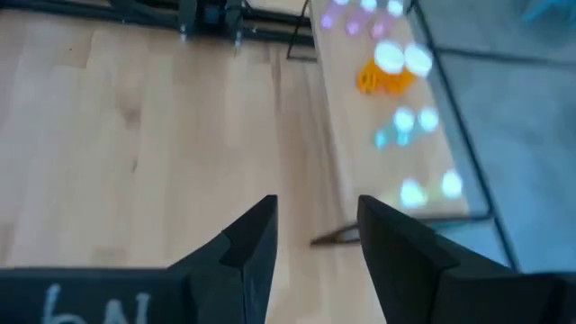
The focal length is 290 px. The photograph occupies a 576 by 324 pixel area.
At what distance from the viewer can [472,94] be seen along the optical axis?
2.10m

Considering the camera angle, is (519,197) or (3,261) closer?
(3,261)

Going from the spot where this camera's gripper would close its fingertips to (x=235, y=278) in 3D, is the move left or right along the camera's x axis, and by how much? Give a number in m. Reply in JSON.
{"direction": "left", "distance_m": 0.021}

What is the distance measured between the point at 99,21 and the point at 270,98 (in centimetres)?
35.1

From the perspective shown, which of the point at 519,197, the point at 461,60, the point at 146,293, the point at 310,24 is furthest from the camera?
the point at 461,60

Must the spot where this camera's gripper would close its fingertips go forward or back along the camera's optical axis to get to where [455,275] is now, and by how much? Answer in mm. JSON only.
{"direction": "back", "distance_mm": 54}

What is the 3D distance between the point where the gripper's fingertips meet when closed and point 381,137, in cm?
33.2

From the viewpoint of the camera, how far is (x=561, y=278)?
0.04 meters

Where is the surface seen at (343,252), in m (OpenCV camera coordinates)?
(0.097, 0.158, 0.503)

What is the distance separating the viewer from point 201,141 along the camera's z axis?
506 millimetres

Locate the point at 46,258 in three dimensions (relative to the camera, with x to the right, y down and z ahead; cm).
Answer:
(-32.5, 13.1, 38.6)

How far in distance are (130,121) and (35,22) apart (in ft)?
0.83

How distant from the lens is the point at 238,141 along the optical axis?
0.53 m

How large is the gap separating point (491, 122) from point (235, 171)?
7.212 ft

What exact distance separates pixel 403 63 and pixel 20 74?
0.60 metres

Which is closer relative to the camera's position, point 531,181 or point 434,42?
point 531,181

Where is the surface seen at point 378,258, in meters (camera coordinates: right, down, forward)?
(0.027, 0.029, 0.086)

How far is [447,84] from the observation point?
207.7 centimetres

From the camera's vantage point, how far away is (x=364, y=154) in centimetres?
40.8

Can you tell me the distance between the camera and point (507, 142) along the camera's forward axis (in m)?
2.01

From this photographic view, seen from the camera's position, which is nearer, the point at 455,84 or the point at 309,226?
the point at 309,226

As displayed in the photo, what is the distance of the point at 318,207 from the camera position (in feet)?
1.71

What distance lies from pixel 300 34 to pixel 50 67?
1.552 feet

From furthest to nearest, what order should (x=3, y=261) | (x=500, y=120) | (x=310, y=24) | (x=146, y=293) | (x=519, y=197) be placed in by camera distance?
1. (x=500, y=120)
2. (x=519, y=197)
3. (x=310, y=24)
4. (x=3, y=261)
5. (x=146, y=293)

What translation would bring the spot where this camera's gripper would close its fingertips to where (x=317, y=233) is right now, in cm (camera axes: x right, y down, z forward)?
(4.1, 10.7, 39.3)

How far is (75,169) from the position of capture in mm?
436

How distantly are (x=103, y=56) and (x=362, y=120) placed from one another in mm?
467
